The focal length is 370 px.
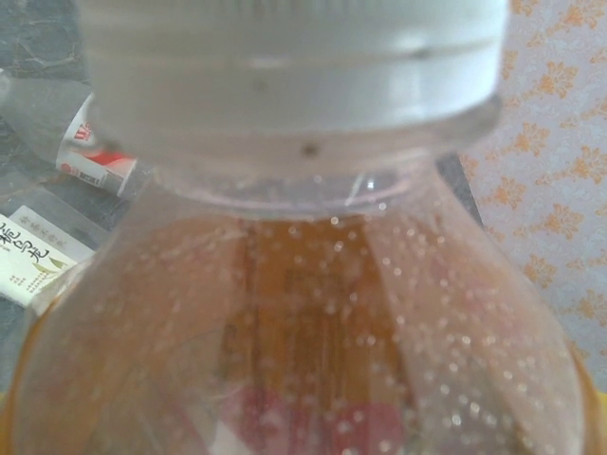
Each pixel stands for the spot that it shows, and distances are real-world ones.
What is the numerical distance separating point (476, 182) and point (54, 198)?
0.659 meters

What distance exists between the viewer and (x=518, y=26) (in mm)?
594

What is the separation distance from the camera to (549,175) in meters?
0.593

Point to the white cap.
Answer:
(285, 66)

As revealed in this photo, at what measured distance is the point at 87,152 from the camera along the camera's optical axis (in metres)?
0.263

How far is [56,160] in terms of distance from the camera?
270mm

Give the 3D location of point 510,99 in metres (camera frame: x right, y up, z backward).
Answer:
(0.356, 0.217, -0.621)

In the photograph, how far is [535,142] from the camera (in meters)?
0.601

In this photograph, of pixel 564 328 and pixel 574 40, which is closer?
pixel 574 40

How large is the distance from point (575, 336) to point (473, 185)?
0.297m

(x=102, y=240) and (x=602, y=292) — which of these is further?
(x=602, y=292)

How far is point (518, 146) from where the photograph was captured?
2.042 ft

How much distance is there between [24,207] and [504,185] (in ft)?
2.231

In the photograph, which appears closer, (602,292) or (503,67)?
(602,292)

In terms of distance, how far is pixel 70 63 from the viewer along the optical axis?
32.6 centimetres

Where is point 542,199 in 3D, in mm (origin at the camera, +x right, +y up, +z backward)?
(399, 47, -607)

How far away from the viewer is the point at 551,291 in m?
0.611

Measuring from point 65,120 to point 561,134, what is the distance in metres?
0.653
